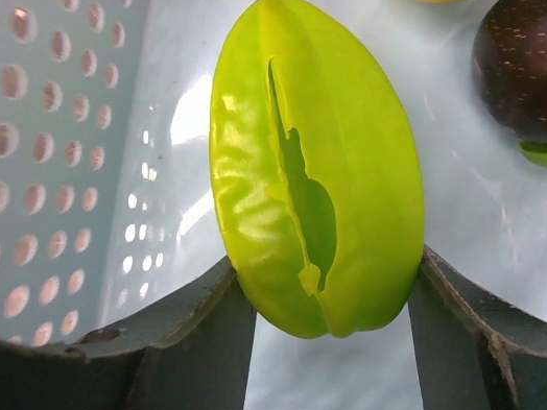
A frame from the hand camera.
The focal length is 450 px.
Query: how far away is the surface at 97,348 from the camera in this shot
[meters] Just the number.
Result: 0.065
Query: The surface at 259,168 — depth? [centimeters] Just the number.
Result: 10.6
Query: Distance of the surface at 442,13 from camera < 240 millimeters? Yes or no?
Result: Yes.
